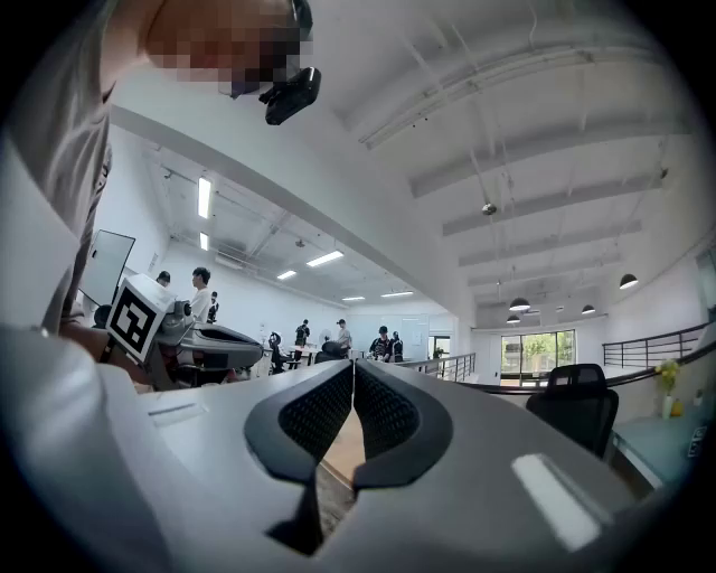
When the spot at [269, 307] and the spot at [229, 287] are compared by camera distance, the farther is the spot at [269, 307].
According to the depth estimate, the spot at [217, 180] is 8.0 feet from the camera.
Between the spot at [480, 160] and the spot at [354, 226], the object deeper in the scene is the spot at [480, 160].
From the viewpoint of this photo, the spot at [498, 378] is 17.2 feet away.
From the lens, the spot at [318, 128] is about 4.4 feet away.
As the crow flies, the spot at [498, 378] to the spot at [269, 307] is 32.5 feet.
